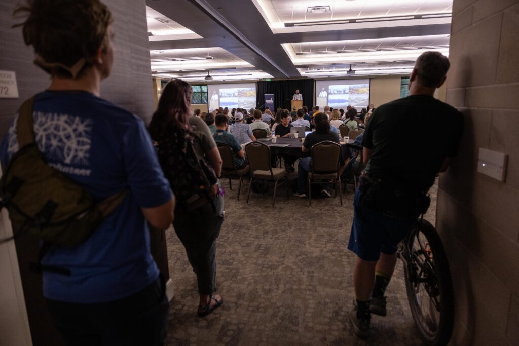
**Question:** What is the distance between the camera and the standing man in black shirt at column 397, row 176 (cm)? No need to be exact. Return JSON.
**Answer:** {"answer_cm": 267}

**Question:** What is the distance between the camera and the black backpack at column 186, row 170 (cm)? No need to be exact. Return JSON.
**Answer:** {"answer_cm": 281}

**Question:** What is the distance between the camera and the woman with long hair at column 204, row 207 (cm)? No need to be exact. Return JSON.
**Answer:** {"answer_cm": 305}

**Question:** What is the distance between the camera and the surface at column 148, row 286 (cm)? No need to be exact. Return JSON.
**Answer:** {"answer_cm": 175}

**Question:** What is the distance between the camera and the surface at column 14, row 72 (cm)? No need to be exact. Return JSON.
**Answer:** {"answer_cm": 231}

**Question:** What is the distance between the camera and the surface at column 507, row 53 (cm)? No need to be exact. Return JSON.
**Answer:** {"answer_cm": 219}

